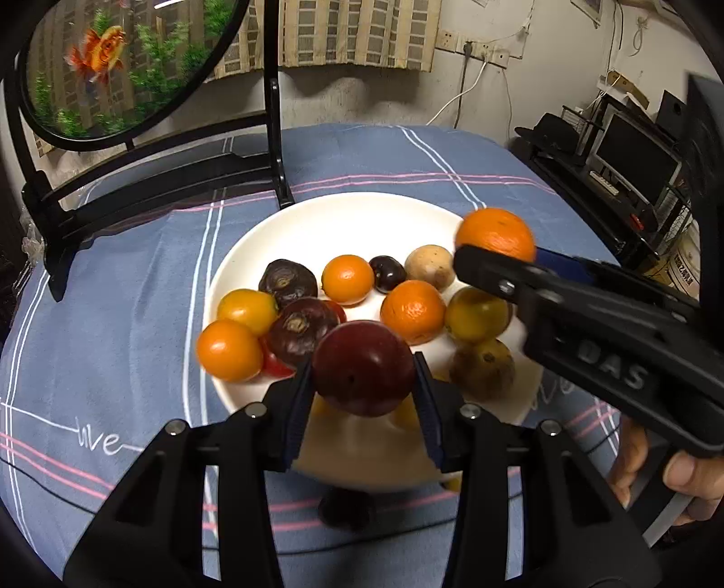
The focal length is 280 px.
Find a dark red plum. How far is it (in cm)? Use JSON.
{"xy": [362, 367], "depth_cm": 9.4}
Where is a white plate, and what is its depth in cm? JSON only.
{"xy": [344, 217], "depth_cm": 26.2}
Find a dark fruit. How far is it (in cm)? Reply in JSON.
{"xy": [346, 509], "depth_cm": 11.4}
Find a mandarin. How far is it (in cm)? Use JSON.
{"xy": [495, 233], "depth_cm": 12.2}
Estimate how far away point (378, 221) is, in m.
0.266
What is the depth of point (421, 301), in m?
0.173
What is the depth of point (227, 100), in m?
0.671
